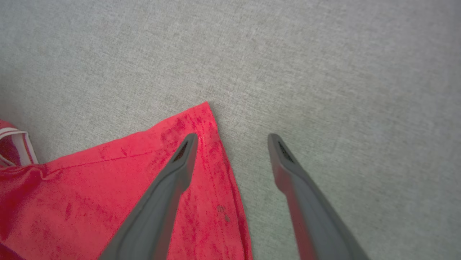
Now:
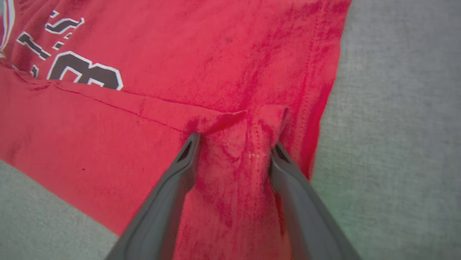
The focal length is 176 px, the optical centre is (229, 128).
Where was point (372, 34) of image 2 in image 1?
[361, 130]
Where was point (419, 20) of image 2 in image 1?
[407, 123]
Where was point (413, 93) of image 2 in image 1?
[370, 189]
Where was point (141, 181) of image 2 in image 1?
hidden
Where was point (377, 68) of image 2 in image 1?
[353, 163]
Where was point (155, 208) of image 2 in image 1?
on the gripper
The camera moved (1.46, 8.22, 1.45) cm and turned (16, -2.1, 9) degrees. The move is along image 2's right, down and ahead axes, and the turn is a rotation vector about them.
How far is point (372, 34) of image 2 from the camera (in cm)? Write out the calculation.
Match in image 1: (361, 130)
Lens distortion: too large to triangulate
Depth ≈ 11.1 cm
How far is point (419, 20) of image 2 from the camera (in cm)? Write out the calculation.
Match in image 1: (407, 123)
Lens distortion: too large to triangulate
Depth ≈ 10.9 cm
